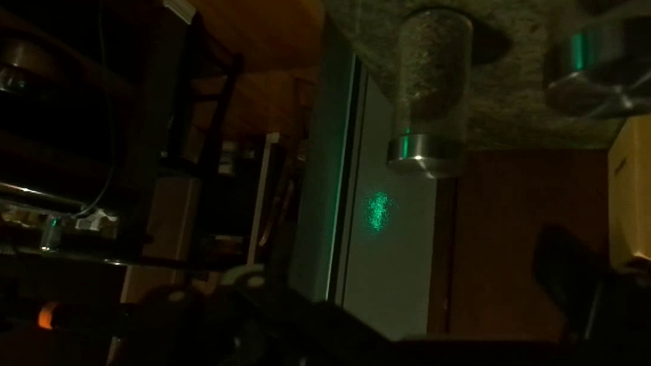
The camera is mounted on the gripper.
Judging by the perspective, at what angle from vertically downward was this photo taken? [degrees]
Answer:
79
